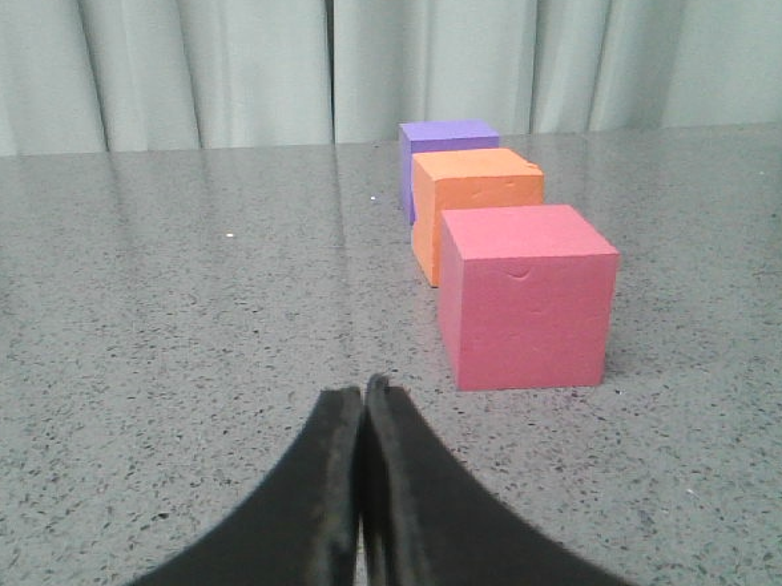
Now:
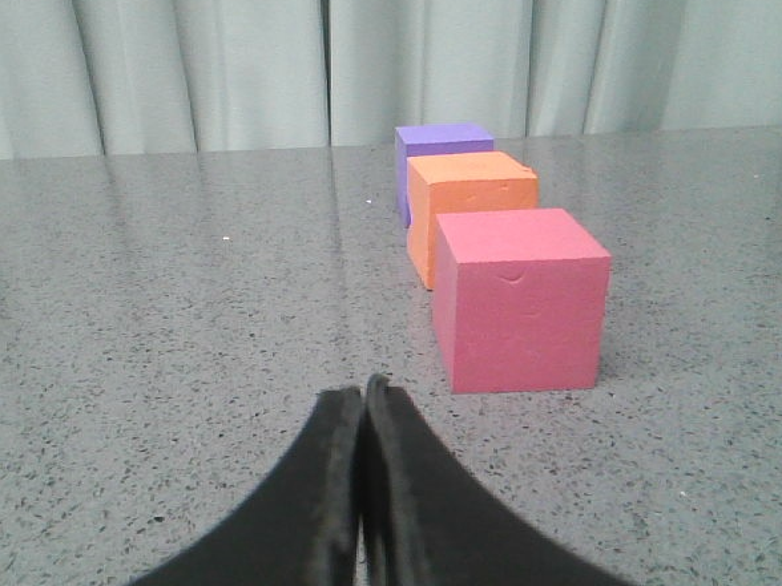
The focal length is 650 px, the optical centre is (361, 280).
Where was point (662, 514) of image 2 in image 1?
[669, 512]
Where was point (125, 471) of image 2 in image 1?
[129, 467]
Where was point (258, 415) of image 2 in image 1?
[263, 411]
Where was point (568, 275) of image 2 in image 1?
[574, 272]
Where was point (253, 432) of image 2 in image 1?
[257, 429]
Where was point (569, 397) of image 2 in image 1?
[575, 395]
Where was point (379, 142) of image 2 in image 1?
[383, 139]
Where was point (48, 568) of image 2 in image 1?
[52, 564]
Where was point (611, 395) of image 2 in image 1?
[617, 392]
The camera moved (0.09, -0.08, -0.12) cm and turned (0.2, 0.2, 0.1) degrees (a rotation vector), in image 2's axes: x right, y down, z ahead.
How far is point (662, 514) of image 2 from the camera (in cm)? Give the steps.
Match in image 1: (669, 512)
Lens distortion: small
Without the rotation = (669, 512) rotated by (-0.2, -0.2, -0.1) degrees = (667, 514)
Parallax in x = 667 - 662 = 5 px, too small to triangulate
Depth by eye ≈ 20.8 cm
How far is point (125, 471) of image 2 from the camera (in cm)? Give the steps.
Match in image 1: (129, 467)
Lens distortion: small
Without the rotation = (129, 467) rotated by (-0.2, -0.2, -0.1) degrees = (127, 470)
Parallax in x = 127 - 125 = 2 px, too small to triangulate
Depth by eye ≈ 23.7 cm
